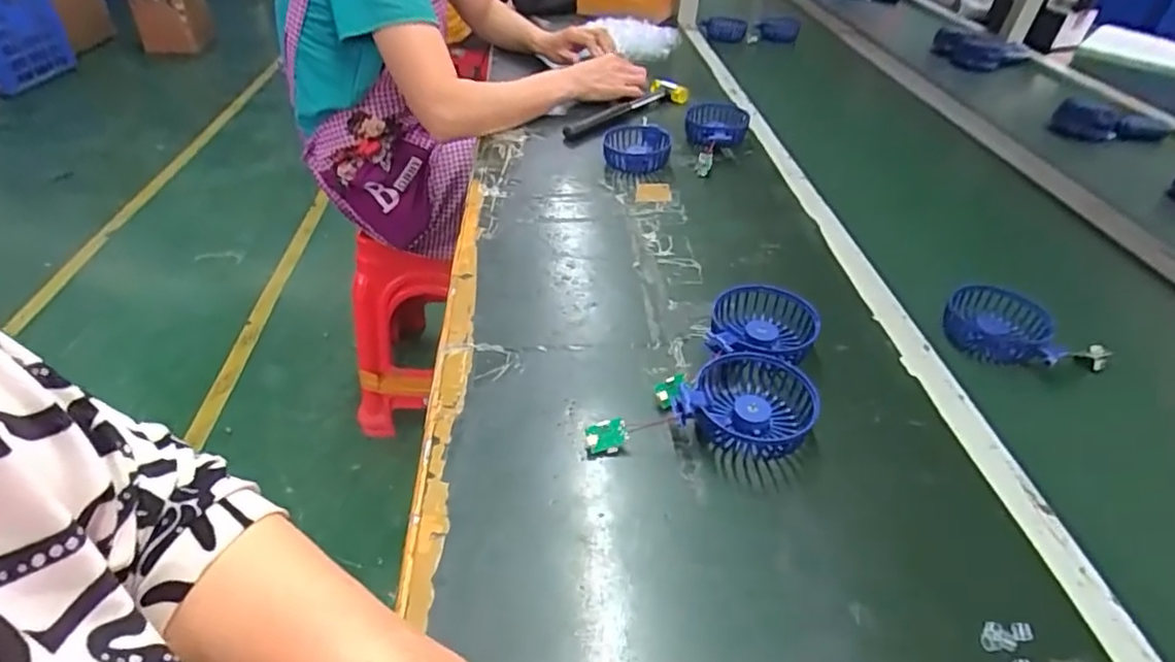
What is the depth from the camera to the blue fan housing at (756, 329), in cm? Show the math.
Edge pixels: (709, 324), (821, 324)
Physical span across the line of sight: about 9.6 cm
Span in pixels = 821 - 709 = 112 px
Focal length: about 630 px
Distance = focal length * physical span / span in pixels = 630 * 9.6 / 112 = 54.0 cm
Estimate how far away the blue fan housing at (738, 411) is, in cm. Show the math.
Edge pixels: (675, 404), (820, 404)
Physical span across the line of sight: about 11.1 cm
Span in pixels = 820 - 675 = 145 px
Distance = focal length * physical span / span in pixels = 630 * 11.1 / 145 = 48.2 cm
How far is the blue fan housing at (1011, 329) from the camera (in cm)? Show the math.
Edge pixels: (942, 326), (1067, 352)
Physical span across the line of sight: about 12.1 cm
Span in pixels = sqrt((1067 - 942)^2 + (352 - 326)^2) = 128 px
Distance = focal length * physical span / span in pixels = 630 * 12.1 / 128 = 59.6 cm
